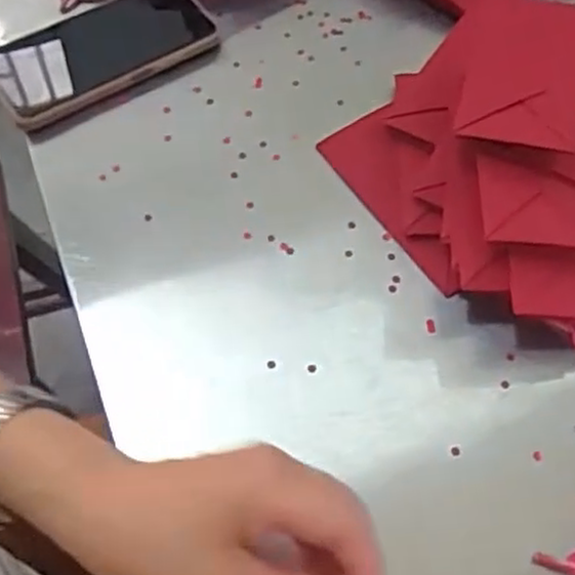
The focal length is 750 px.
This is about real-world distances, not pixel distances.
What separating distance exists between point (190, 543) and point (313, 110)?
0.332 meters

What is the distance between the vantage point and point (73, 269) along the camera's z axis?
0.462 metres

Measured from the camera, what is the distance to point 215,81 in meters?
0.537

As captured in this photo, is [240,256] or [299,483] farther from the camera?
[240,256]

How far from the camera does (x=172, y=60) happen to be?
0.536 meters

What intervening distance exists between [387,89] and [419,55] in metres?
0.042

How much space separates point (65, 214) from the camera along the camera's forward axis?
0.476 metres

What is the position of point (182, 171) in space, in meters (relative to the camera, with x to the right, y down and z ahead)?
(-0.070, -0.079, 0.499)

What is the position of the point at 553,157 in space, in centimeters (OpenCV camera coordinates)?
(15.5, -7.6, 42.6)

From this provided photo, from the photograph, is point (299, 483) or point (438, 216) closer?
point (299, 483)

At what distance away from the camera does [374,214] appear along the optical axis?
0.493 m

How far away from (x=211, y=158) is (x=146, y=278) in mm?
98

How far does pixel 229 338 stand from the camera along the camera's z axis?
456 mm

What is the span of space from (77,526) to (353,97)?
0.356m

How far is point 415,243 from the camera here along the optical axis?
0.479 metres

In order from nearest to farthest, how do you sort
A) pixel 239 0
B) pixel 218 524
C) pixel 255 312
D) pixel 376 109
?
pixel 218 524 → pixel 255 312 → pixel 376 109 → pixel 239 0

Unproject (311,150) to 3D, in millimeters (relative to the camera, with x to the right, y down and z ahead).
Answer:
(17, -97, 515)

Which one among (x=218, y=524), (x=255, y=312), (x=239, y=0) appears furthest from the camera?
(x=239, y=0)

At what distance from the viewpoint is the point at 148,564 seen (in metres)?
0.298

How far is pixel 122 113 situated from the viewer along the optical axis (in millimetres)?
519

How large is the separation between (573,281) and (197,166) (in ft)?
0.819

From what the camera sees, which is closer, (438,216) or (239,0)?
(438,216)

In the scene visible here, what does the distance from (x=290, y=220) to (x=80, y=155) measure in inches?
5.92
